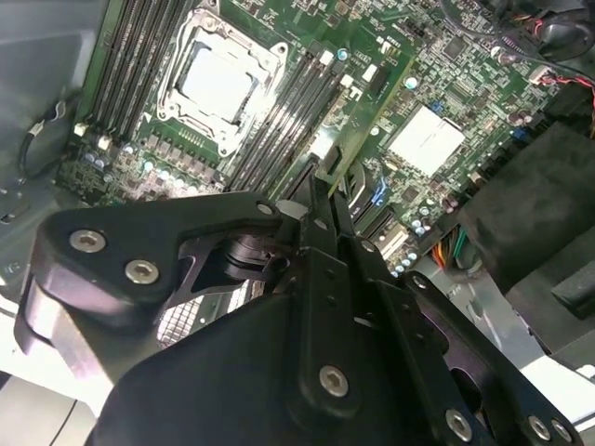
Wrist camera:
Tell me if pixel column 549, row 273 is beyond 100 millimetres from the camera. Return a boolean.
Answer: true
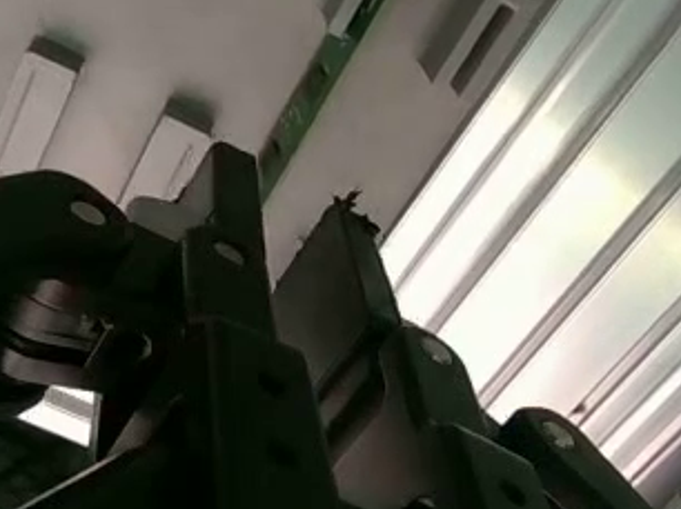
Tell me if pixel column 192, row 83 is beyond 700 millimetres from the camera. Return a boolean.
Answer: false
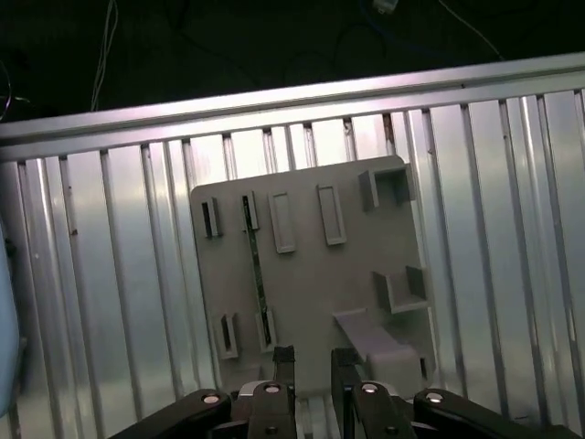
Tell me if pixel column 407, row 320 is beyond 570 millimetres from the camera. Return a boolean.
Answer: false
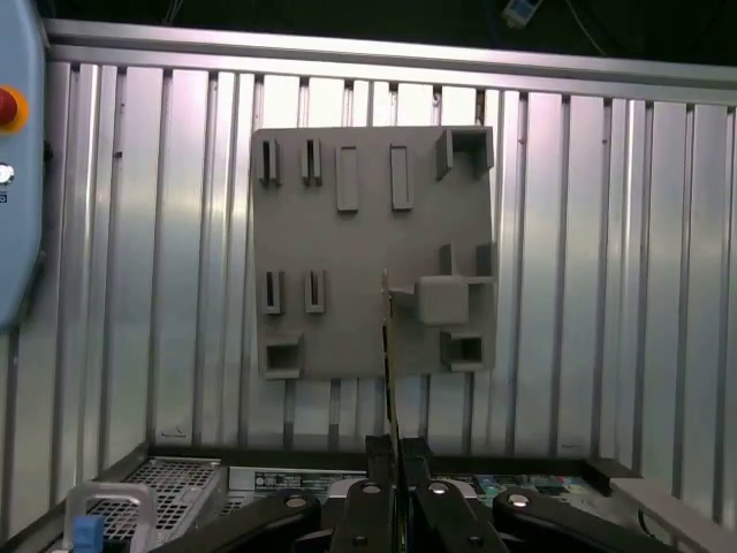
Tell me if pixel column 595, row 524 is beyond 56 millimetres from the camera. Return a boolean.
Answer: true
